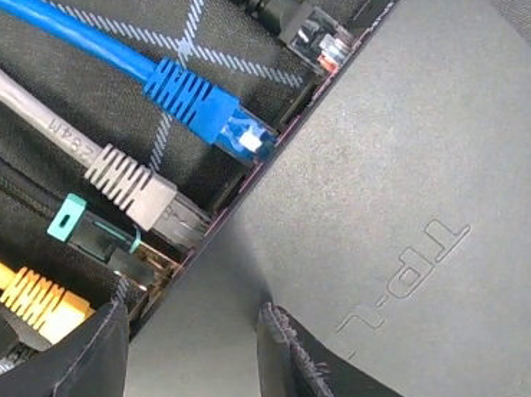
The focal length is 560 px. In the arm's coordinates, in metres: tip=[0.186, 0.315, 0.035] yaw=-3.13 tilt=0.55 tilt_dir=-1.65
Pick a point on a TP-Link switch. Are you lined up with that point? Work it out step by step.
TP-Link switch: at (429, 171)
Where the gripper would land: (190, 322)
Error right in the picture ≈ 0.060 m
Error up in the picture ≈ 0.040 m
Picture right, in the arm's axes = (cos(yaw), sin(yaw)) = (cos(-3.13), sin(-3.13)) = (-1.000, -0.012)
Picture up, in the arm's axes = (-sin(yaw), cos(yaw)) = (0.012, -1.000)
Move = error right × picture right + error up × picture up = 0.060 × (-1.000, -0.012) + 0.040 × (0.012, -1.000) = (-0.060, -0.041) m
Target = tip + move = (0.186, 0.315) + (-0.060, -0.041) = (0.126, 0.274) m
Distance to move = √((-0.060)² + (-0.041)²) = 0.073 m
Lined up (within 0.02 m)? 0.073 ≥ 0.02, so no
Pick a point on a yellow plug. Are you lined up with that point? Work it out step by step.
Yellow plug: at (45, 304)
Where the gripper would land: (190, 322)
Error right in the picture ≈ -0.039 m
Error up in the picture ≈ 0.002 m
Picture right, in the arm's axes = (cos(yaw), sin(yaw)) = (cos(-3.13), sin(-3.13)) = (-1.000, -0.012)
Picture up, in the arm's axes = (-sin(yaw), cos(yaw)) = (0.012, -1.000)
Move = error right × picture right + error up × picture up = -0.039 × (-1.000, -0.012) + 0.002 × (0.012, -1.000) = (0.039, -0.002) m
Target = tip + move = (0.186, 0.315) + (0.039, -0.002) = (0.225, 0.313) m
Distance to move = √(0.039² + (-0.002)²) = 0.039 m
Lined up (within 0.02 m)? 0.039 ≥ 0.02, so no
